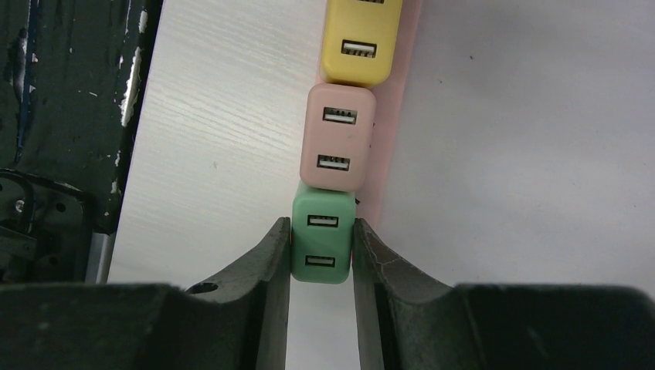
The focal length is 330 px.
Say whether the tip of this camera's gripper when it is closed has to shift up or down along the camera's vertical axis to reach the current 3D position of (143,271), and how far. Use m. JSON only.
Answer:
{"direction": "down", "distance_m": 0.043}

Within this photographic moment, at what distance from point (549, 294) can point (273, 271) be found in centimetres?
6.5

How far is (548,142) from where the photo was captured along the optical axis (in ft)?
0.639

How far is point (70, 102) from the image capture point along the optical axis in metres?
0.199

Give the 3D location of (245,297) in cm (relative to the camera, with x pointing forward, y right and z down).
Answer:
(6.3, -1.5, 2.1)

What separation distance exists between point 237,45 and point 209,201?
96 mm

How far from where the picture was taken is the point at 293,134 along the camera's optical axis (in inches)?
7.88

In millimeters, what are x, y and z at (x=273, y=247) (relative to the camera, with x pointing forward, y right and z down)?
(106, -17, 19)

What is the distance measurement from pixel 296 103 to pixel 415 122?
70 millimetres

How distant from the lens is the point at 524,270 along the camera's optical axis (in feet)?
0.711

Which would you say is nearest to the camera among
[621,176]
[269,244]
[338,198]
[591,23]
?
[269,244]

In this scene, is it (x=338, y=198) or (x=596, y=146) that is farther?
(x=596, y=146)

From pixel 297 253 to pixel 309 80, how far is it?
4.09 inches

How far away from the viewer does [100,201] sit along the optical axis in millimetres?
217

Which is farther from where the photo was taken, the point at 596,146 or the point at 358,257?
the point at 596,146

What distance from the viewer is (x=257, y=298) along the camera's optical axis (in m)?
0.066

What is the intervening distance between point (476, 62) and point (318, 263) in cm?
14.1

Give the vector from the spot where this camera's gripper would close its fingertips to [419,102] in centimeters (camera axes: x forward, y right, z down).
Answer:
(4.2, 5.6, -6.5)

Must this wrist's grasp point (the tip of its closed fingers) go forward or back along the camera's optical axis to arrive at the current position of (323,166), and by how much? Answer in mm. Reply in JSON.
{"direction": "back", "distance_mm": 21}

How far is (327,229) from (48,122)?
0.192m

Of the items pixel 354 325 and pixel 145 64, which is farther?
pixel 354 325

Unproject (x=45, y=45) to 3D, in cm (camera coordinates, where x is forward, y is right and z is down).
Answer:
(19.1, -16.1, -8.1)

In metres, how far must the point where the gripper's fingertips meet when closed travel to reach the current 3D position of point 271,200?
0.071

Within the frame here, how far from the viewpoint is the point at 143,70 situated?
19.4 cm

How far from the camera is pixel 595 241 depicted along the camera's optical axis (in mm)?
209

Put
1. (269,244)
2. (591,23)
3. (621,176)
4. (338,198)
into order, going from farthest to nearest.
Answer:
(621,176) → (591,23) → (338,198) → (269,244)

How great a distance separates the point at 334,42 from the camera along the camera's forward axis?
0.117 m
